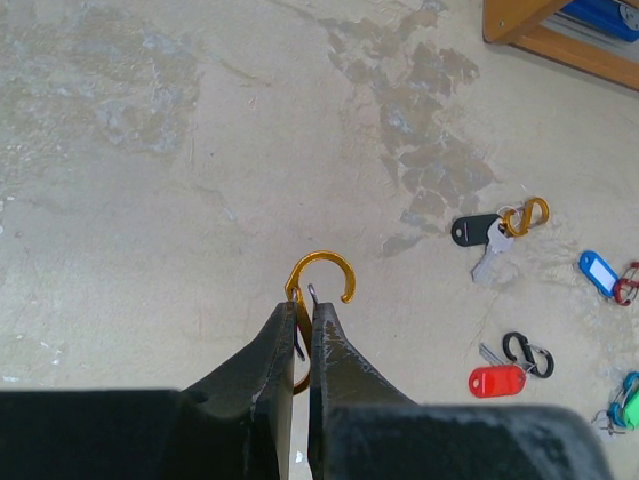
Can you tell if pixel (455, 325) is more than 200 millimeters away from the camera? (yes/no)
yes
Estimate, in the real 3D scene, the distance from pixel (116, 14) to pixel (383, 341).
A straight line from pixel (116, 14) to pixel (383, 341) would be 263 millimeters long.
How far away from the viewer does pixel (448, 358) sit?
The depth at pixel (448, 358) is 318 millimeters.
